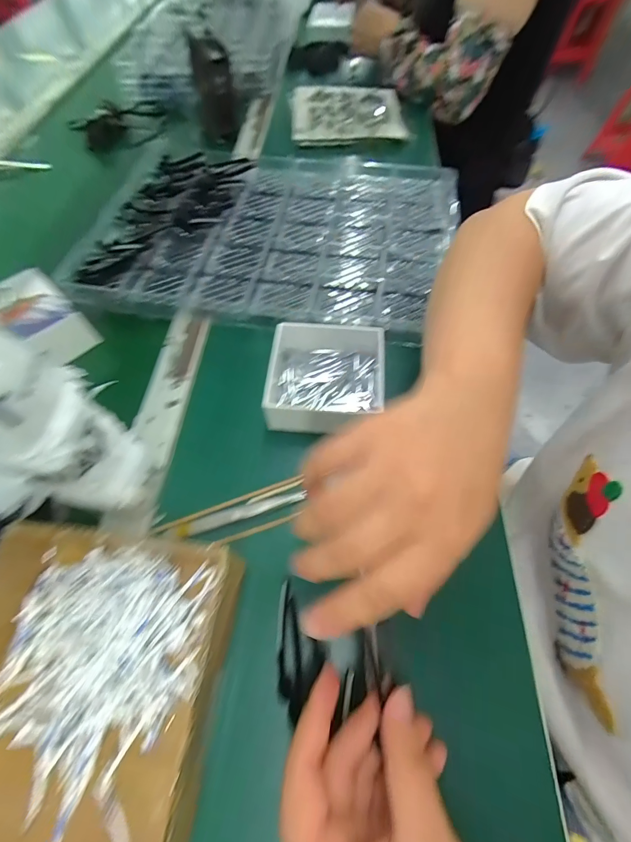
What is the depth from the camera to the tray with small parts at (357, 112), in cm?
62.4
